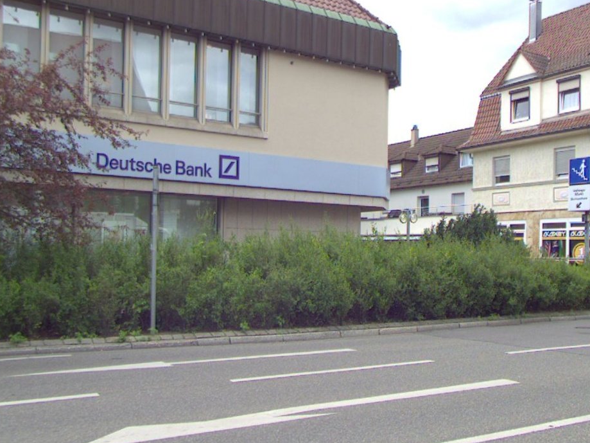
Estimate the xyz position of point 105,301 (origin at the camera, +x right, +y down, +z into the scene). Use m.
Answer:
(-3.13, 1.26, 10.36)

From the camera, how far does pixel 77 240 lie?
11.6 meters

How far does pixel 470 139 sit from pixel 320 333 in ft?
88.1

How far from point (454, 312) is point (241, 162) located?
717 cm

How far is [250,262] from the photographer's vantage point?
12536 mm

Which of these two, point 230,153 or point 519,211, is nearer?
point 230,153

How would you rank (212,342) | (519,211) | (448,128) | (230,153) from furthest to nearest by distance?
(448,128) > (519,211) > (230,153) > (212,342)

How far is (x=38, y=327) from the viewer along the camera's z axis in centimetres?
1039

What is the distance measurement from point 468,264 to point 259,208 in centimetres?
714

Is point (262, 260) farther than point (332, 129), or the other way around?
point (332, 129)

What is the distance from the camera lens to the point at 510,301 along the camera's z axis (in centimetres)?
1431

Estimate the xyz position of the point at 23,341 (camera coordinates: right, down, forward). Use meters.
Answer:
(-3.99, 1.68, 9.14)

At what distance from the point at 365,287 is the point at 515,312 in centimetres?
387

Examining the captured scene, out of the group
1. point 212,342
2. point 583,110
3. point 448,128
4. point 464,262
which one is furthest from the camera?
point 448,128

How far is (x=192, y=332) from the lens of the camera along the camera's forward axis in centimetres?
1037

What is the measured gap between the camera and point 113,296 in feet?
33.4

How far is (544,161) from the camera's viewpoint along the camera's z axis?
32205 mm

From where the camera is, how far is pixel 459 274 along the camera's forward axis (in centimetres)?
1363

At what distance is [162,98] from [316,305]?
7.59 metres

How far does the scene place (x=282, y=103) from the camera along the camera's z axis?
18.4 meters

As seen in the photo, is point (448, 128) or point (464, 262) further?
point (448, 128)

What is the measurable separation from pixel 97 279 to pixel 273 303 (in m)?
3.40

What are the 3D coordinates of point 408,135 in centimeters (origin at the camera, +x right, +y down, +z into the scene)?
(907, -663, 5120)
